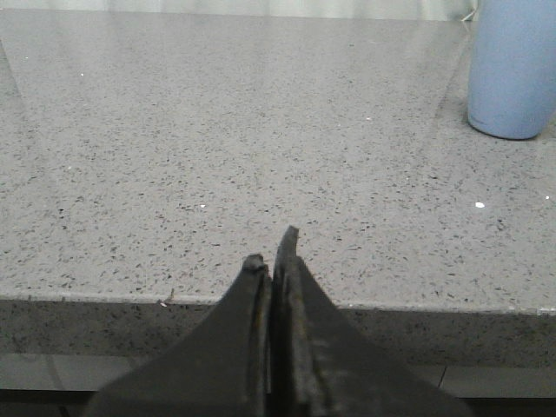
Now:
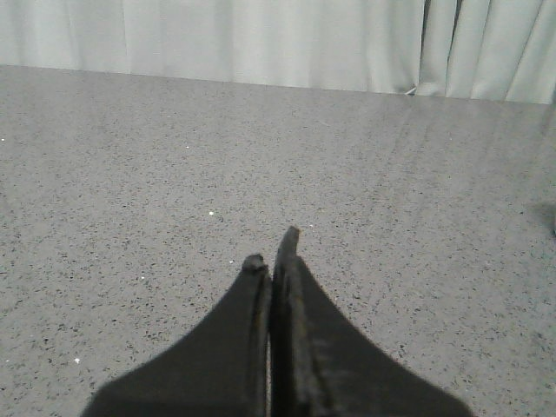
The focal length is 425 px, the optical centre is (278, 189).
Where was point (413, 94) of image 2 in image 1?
[470, 20]
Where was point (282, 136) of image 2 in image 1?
[327, 53]
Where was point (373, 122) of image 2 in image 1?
[430, 41]
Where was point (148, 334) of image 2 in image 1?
[183, 208]
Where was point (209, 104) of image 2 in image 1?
[245, 31]
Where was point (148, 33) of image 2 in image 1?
out of view
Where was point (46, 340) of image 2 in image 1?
[63, 212]
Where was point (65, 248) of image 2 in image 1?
[88, 137]
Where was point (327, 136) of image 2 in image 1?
[378, 52]
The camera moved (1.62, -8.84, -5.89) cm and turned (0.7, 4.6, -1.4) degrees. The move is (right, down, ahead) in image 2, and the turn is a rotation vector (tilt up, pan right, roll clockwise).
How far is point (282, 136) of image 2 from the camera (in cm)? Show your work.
Same point in image 1: (327, 53)
Lens distortion: small
Without the rotation = (327, 53) rotated by (-0.7, -4.6, 1.4) degrees = (296, 60)
Parallax in y = 60 − 136 = -76 px
Pixels from centre = 60 − 189 = -129 px
Depth = (focal length × move down − pixels from centre × move ahead) / parallax = (425 × (-8.84) − (-129) × (-5.89)) / (-76) = (-3757 − 759.81) / (-76) = -4516.81 / (-76) = 59.4 cm
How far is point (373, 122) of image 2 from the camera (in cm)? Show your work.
Same point in image 1: (430, 41)
Lens distortion: small
Without the rotation = (430, 41) rotated by (-0.7, -4.6, 1.4) degrees = (395, 54)
Parallax in y = 54 − 122 = -68 px
Pixels from centre = 54 − 189 = -135 px
Depth = (focal length × move down − pixels from centre × move ahead) / parallax = (425 × (-8.84) − (-135) × (-5.89)) / (-68) = (-3757 − 795.15) / (-68) = -4552.15 / (-68) = 66.9 cm
